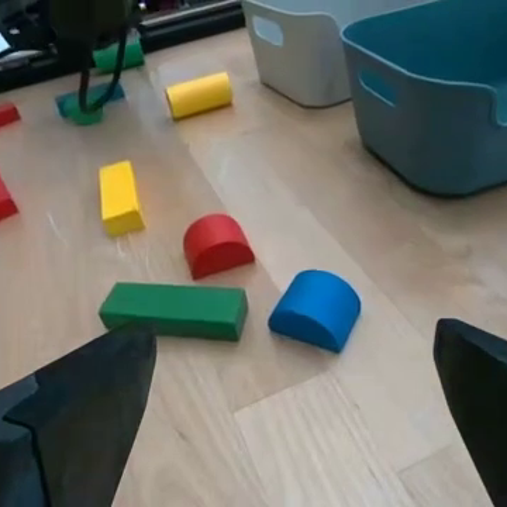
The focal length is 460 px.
Suppose the blue half-round block at pixel <316, 309> gets towed away from the green bar. Which side of the blue half-round block at pixel <316, 309> is at the front, right or left? -> Right
Would an arrow drawn from the gripper pointing toward the green bar aim to the right or left? -> Left
A crop window is centered on the red block at pixel <218, 244>. To re-center it on the blue half-round block at pixel <316, 309>, which way should it slide, right or left? -> Right
